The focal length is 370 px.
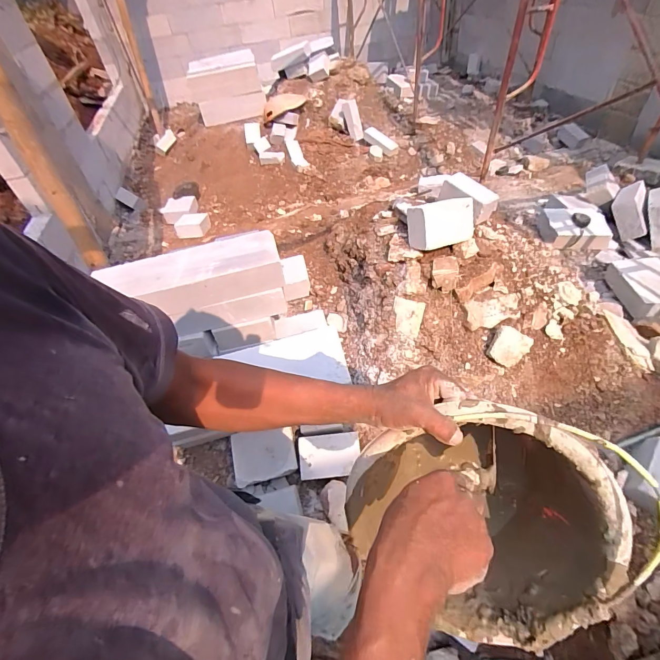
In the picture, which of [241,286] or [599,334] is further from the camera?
[599,334]

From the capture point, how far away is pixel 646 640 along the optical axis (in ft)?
3.632

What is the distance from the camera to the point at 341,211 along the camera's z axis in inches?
106.59

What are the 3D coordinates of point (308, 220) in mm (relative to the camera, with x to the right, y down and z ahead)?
(-155, -792, 2709)

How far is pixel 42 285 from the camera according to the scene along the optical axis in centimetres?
23.7

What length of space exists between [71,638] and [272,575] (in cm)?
24.0

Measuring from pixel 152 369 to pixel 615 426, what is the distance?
156.4cm

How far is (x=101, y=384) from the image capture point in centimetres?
24.0

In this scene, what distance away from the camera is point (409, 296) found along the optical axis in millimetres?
1335

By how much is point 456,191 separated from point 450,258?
377mm

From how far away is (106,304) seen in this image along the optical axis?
314 millimetres

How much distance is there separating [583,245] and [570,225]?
0.485 ft

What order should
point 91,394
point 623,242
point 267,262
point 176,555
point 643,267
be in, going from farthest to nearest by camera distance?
point 623,242 → point 643,267 → point 267,262 → point 176,555 → point 91,394

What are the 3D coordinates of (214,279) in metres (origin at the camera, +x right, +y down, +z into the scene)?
(-0.369, -0.162, 1.194)

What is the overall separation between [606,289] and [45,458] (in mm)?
2345

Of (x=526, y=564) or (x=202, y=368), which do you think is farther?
(x=526, y=564)

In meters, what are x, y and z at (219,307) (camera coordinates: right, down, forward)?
(-0.372, -0.077, 1.261)

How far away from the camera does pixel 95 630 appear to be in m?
0.183

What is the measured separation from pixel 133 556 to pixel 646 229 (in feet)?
9.045

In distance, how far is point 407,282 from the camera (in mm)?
1323

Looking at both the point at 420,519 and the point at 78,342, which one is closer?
the point at 78,342

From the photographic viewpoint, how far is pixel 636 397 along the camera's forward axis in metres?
1.334

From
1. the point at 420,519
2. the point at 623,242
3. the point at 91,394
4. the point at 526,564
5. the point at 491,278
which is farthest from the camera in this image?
the point at 623,242
